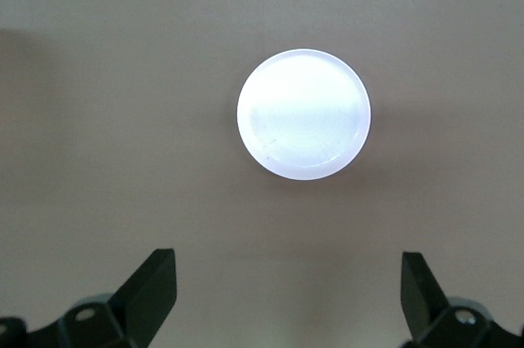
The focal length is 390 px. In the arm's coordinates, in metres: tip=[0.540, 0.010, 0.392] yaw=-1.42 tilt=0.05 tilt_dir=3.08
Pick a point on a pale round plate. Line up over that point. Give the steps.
Pale round plate: pixel (305, 104)
Going straight down, the gripper lands at: (309, 117)
Offset right in the picture ≈ -0.006 m
Offset up in the picture ≈ 0.018 m
Picture right, in the arm's axes = (cos(yaw), sin(yaw)) = (cos(-1.42), sin(-1.42)) = (0.150, -0.989)
Picture up, in the arm's axes = (-sin(yaw), cos(yaw)) = (0.989, 0.150)
Move = offset right × picture right + offset up × picture up = -0.006 × (0.150, -0.989) + 0.018 × (0.989, 0.150) = (0.017, 0.009) m
New position = tip + move = (0.540, 0.010) + (0.017, 0.009) = (0.557, 0.019) m
Distance to move = √(0.017² + 0.009²) = 0.019 m
Lined up before moving (within 0.02 m)? 0.019 < 0.02, so yes
